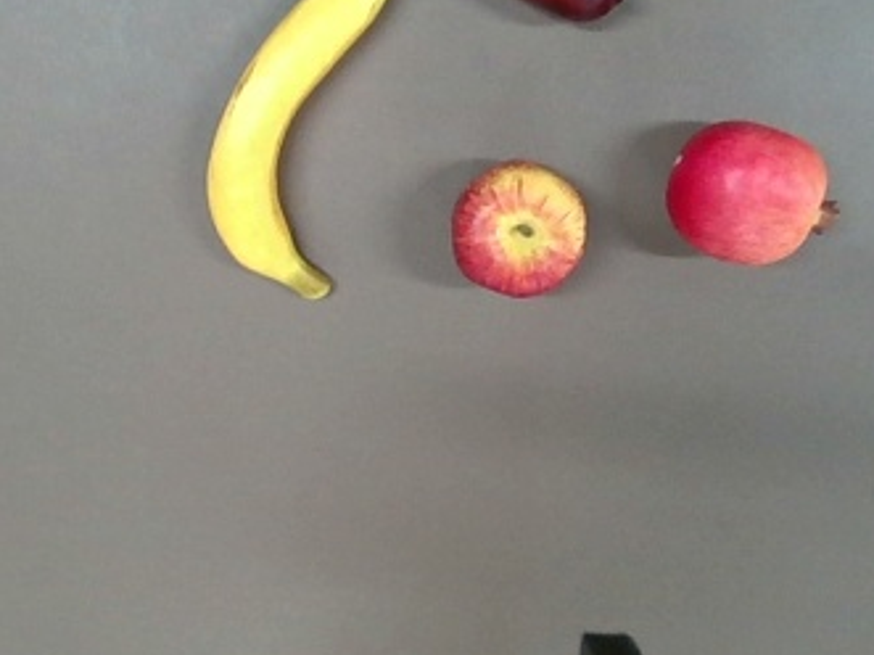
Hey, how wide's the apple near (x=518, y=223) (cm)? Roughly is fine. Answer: about 7 centimeters
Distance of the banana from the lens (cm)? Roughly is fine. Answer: about 54 centimeters
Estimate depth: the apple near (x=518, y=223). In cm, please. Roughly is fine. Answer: about 53 centimeters
